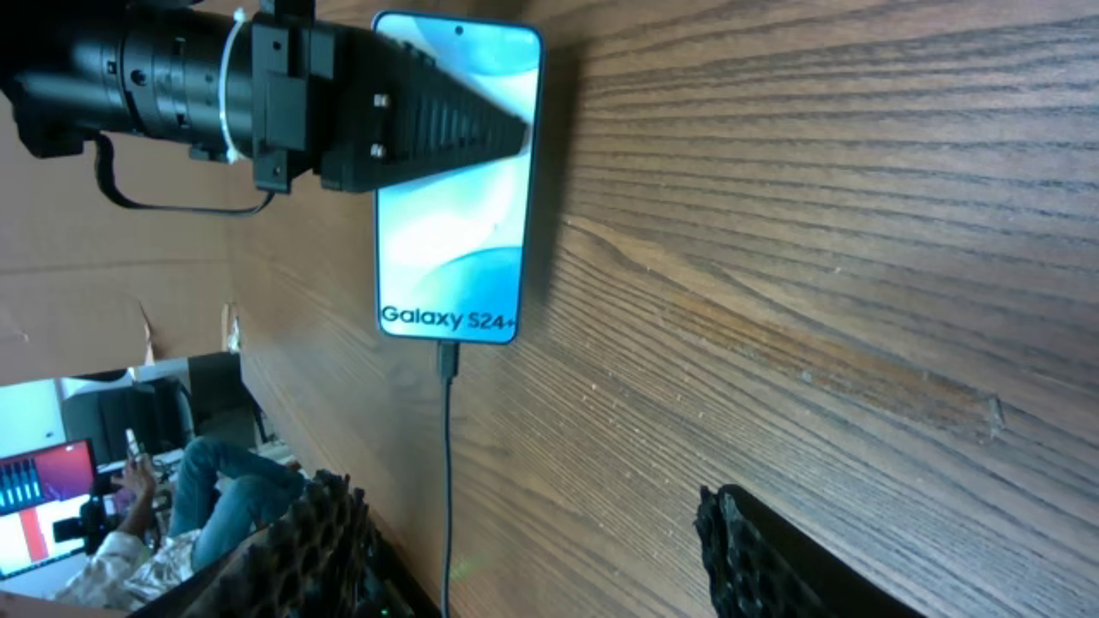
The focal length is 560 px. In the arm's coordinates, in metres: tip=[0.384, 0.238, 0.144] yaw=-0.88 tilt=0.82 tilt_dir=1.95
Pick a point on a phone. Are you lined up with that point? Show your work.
Phone: at (449, 215)
Going straight down, the gripper lands at: (851, 346)
Error right in the image ~ -0.167 m
Error up in the image ~ 0.042 m
Image right, in the arm's axes = (cos(yaw), sin(yaw)) = (cos(-0.88), sin(-0.88)) = (0.637, -0.771)
Image up, in the arm's axes = (-sin(yaw), cos(yaw)) = (0.771, 0.637)
Move = error right * image right + error up * image up = -0.167 * (0.637, -0.771) + 0.042 * (0.771, 0.637) = (-0.074, 0.156) m
Goal = tip + move = (0.384, 0.238) + (-0.074, 0.156) = (0.310, 0.394) m
Length of the move = sqrt((-0.074)**2 + 0.156**2) = 0.173 m
Lined up (within 0.02 m)? 0.173 >= 0.02, so no
